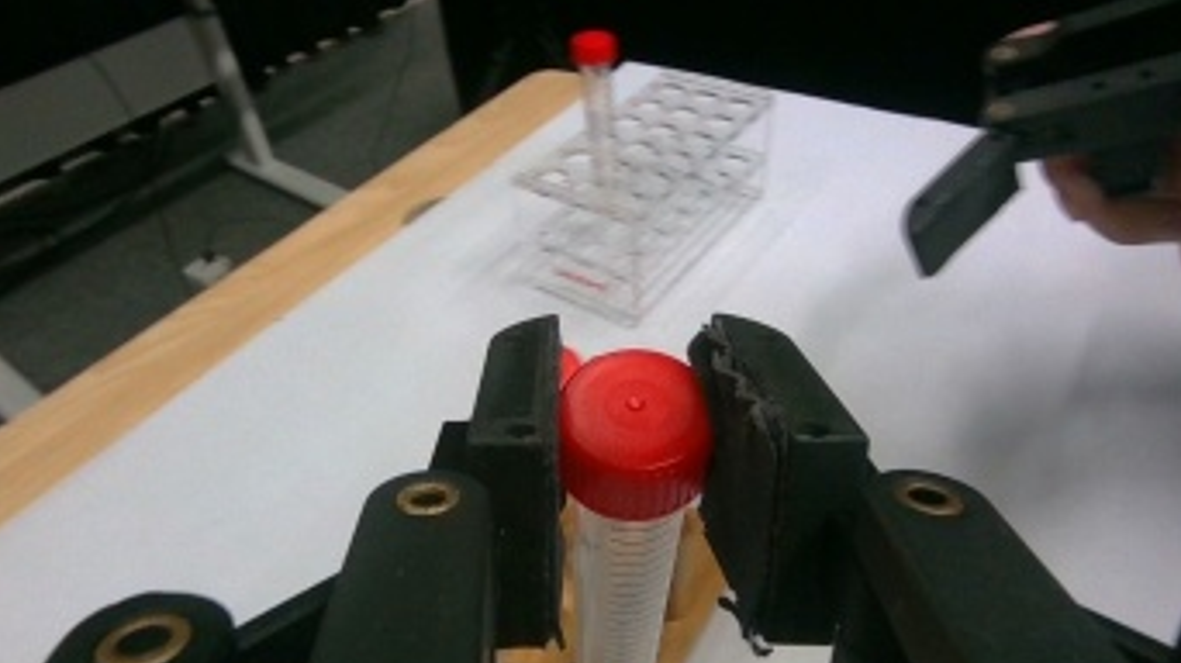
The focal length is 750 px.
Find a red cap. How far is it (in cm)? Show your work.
Location: (637, 419)
Edge pixels: (635, 350), (635, 519)
Apparent size = 519 - 350 = 169 px
Real size ≈ 2.3 cm
Distance = focal length * real size / apparent size = 750 * 2.3 / 169 = 10.2 cm
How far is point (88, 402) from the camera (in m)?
0.444
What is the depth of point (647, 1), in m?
1.257
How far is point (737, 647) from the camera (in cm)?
28.4
